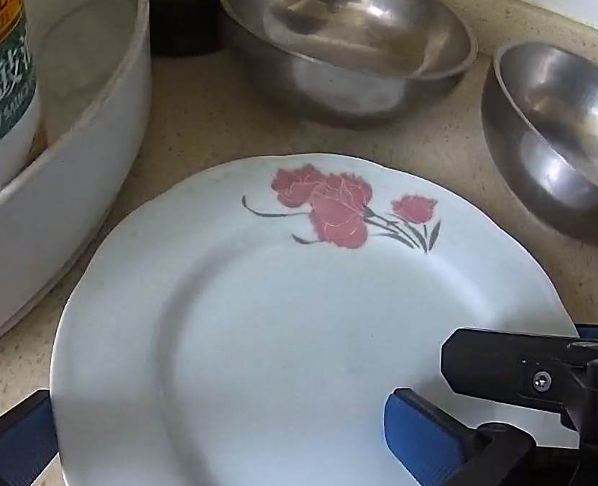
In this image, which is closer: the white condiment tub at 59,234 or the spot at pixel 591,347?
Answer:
spot at pixel 591,347
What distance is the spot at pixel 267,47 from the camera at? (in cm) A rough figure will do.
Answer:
20
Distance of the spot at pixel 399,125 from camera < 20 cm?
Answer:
No.
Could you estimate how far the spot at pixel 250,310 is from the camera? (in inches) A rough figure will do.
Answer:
7
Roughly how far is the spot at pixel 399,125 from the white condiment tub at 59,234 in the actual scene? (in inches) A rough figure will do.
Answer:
7
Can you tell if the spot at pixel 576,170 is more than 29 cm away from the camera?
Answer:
No.
